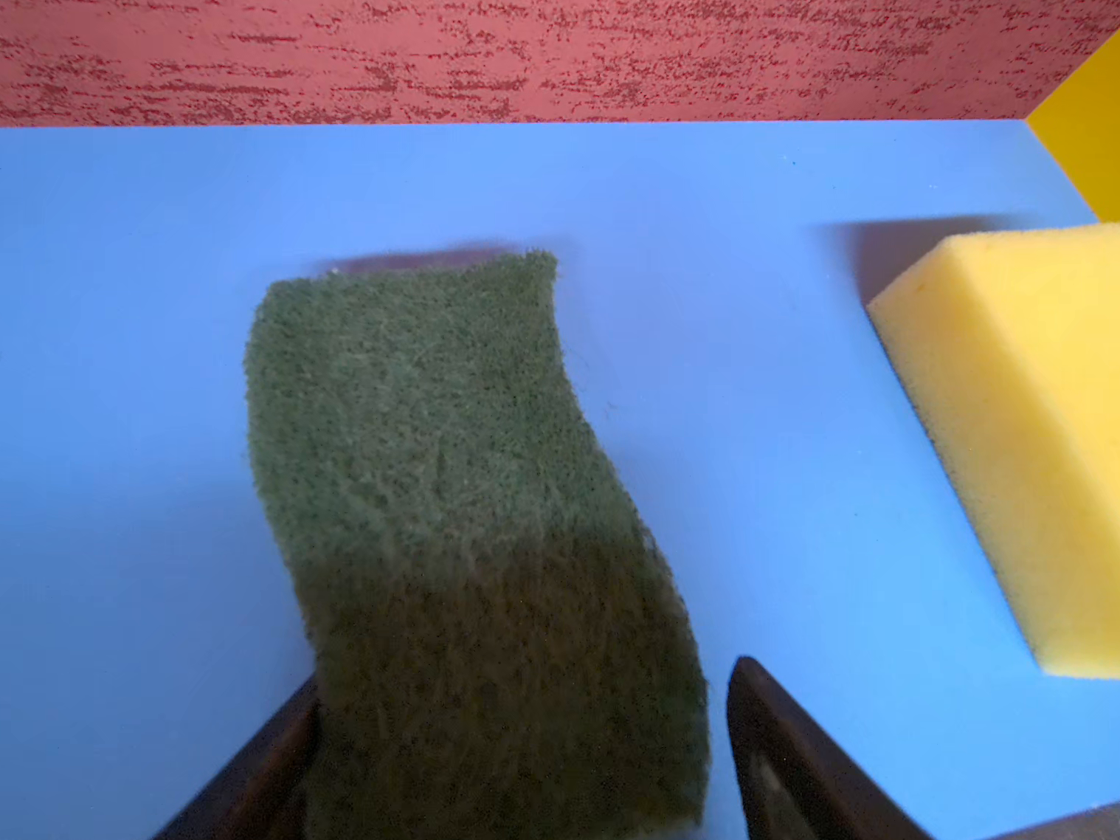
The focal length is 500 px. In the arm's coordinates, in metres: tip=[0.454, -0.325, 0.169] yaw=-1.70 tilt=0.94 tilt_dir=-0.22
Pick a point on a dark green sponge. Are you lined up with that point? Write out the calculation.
Dark green sponge: pixel (448, 463)
Going straight down, the gripper lands at: (537, 686)
Offset right in the image ≈ -0.020 m
Offset up in the image ≈ 0.037 m
Image right, in the arm's axes = (cos(yaw), sin(yaw)) = (cos(-1.70), sin(-1.70)) = (-0.129, -0.992)
Image up, in the arm's axes = (-sin(yaw), cos(yaw)) = (0.992, -0.129)
Move = offset right × image right + offset up × image up = -0.020 × (-0.129, -0.992) + 0.037 × (0.992, -0.129) = (0.039, 0.015) m
Target = tip + move = (0.454, -0.325) + (0.039, 0.015) = (0.493, -0.310) m
Length of the move = √(0.039² + 0.015²) = 0.042 m
Lined up (within 0.02 m)? 0.042 ≥ 0.02, so no
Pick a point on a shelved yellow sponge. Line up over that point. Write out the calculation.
Shelved yellow sponge: pixel (1075, 455)
Going straight down, the gripper lands at: (537, 686)
Offset right in the image ≈ 0.116 m
Offset up in the image ≈ 0.040 m
Image right, in the arm's axes = (cos(yaw), sin(yaw)) = (cos(-1.70), sin(-1.70)) = (-0.129, -0.992)
Image up, in the arm's axes = (-sin(yaw), cos(yaw)) = (0.992, -0.129)
Move = offset right × image right + offset up × image up = 0.116 × (-0.129, -0.992) + 0.040 × (0.992, -0.129) = (0.025, -0.120) m
Target = tip + move = (0.454, -0.325) + (0.025, -0.120) = (0.479, -0.445) m
Length of the move = √(0.025² + (-0.120)²) = 0.123 m
Lined up to begin with (within 0.02 m)? 0.123 ≥ 0.02, so no
